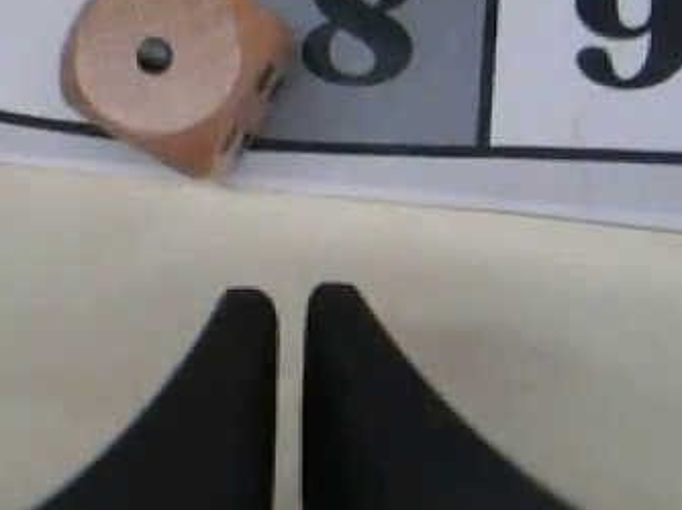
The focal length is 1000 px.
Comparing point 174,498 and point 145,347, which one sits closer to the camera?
point 174,498

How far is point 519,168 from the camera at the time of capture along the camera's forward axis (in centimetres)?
16.9

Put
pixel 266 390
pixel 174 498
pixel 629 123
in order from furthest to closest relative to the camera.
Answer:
1. pixel 629 123
2. pixel 266 390
3. pixel 174 498

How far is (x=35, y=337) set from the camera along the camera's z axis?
0.571 feet

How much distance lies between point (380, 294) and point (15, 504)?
71 mm

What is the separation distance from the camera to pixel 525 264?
0.555ft

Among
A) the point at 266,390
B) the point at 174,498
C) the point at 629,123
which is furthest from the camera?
the point at 629,123

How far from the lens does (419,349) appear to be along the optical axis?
0.557 ft

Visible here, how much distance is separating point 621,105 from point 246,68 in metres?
0.064

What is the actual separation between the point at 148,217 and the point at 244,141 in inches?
0.93

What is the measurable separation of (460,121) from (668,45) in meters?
0.036

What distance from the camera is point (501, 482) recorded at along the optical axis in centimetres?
7.8

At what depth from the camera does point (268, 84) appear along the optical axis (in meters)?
0.157

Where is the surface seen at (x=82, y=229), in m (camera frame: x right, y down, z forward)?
(-0.045, -0.004, 0.174)

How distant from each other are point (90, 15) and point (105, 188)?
3.7 centimetres

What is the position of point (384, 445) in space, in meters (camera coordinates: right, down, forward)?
(0.003, 0.015, 0.083)

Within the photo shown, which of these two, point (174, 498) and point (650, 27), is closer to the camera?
point (174, 498)

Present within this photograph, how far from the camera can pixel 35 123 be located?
0.175 meters

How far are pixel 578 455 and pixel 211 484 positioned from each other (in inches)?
4.12

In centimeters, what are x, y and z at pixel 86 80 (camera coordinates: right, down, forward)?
(-3.8, -2.6, 14.6)

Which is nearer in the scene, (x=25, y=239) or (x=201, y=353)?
(x=201, y=353)

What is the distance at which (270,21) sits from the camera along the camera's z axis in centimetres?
14.8

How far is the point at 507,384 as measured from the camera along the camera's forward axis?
169 mm
